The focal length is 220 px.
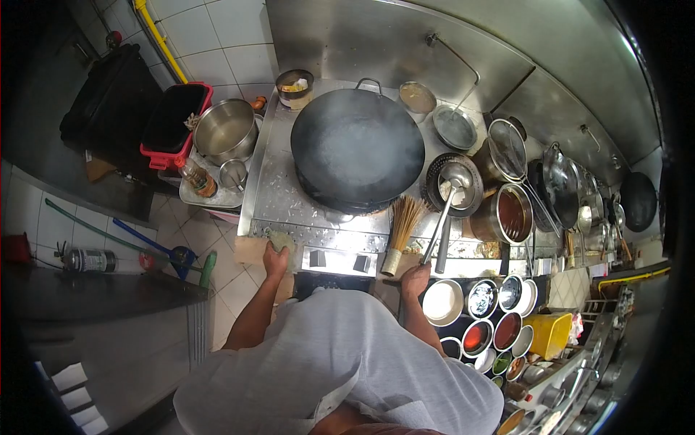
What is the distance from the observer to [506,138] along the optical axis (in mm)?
688

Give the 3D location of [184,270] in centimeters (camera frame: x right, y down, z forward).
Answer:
(-110.2, 46.1, 127.4)

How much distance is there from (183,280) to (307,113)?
1.423m

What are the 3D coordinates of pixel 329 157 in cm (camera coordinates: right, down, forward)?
(-2.9, -16.7, 74.3)

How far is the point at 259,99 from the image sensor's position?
1198mm

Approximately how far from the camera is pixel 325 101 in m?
0.729

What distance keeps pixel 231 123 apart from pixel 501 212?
2.633 metres

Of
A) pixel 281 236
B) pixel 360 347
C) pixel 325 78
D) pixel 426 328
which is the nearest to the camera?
pixel 360 347

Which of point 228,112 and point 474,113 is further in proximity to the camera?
point 474,113

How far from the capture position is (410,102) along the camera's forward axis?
0.840 m

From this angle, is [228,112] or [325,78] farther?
[325,78]

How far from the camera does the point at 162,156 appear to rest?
79.1cm

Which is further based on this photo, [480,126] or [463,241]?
[480,126]

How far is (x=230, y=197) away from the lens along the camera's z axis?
818mm

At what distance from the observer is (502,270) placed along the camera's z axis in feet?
2.387

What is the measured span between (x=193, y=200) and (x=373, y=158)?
0.740 metres

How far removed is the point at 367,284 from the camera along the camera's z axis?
1402 mm

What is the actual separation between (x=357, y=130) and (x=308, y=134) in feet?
0.630

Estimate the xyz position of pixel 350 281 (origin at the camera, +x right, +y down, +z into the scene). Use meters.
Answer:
(0.079, 0.479, 1.369)

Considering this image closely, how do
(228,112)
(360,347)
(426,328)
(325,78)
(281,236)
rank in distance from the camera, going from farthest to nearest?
(325,78) → (228,112) → (281,236) → (426,328) → (360,347)

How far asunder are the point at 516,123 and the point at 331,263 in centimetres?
118.3

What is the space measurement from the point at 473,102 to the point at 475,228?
0.697 metres

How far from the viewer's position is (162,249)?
1273 millimetres
